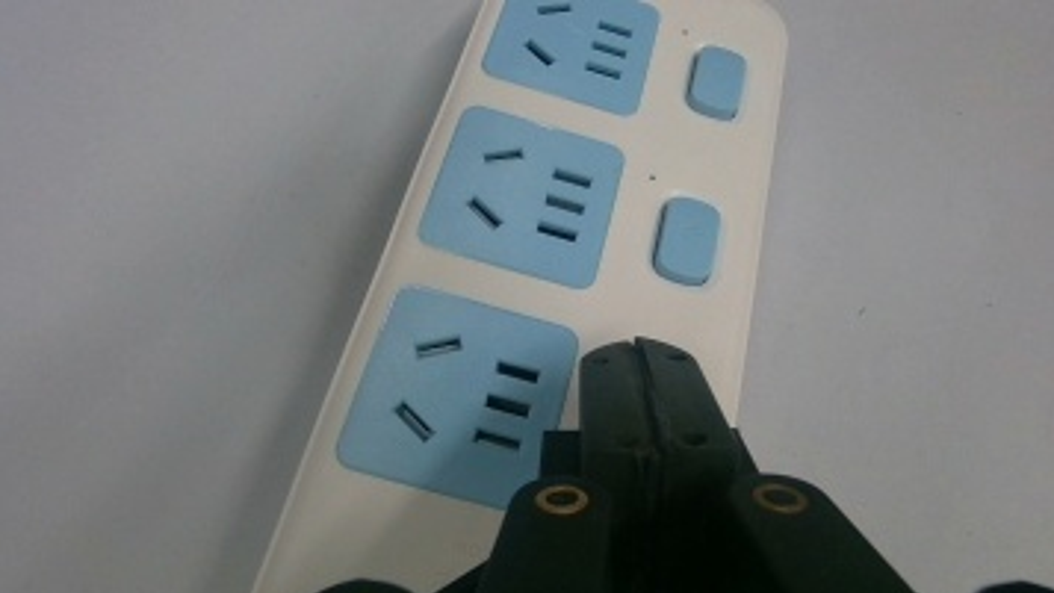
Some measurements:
> Without touching the camera, which way should the small blue switch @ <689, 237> be moved sideways so that it's centred horizontally in the frame?
left
> Based on the image, is the small blue switch less than 3 cm across? True or false?
True.
> With respect to the white power strip @ <574, 243>, what is the relative position of the small blue switch @ <689, 237> along the camera's left/right, up/down and forward/back axes? In centimetres, please. Count right and down and forward as positive.
(2.3, -0.2, 0.4)
